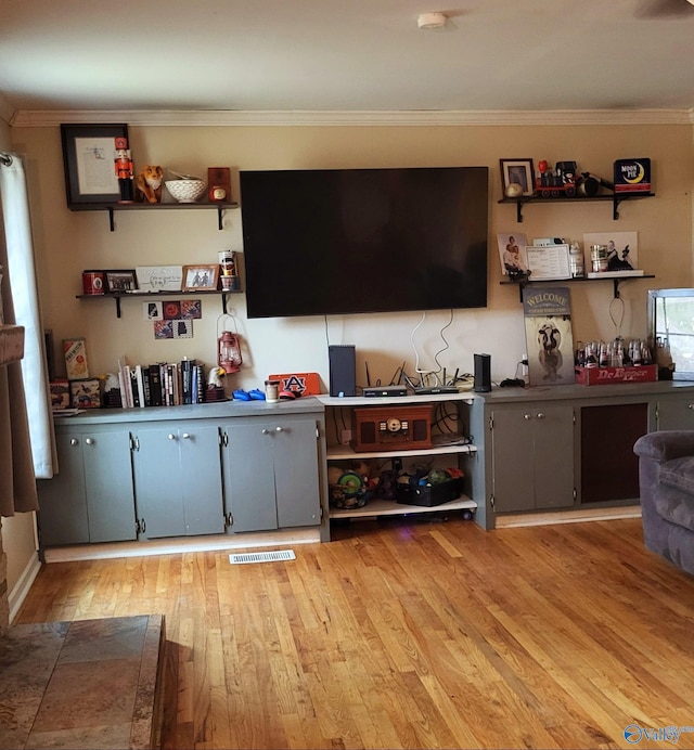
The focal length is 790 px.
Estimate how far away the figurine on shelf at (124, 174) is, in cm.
426.2
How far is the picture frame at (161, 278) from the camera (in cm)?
450.4
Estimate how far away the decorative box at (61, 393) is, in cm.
423.4
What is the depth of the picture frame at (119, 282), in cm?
444.1
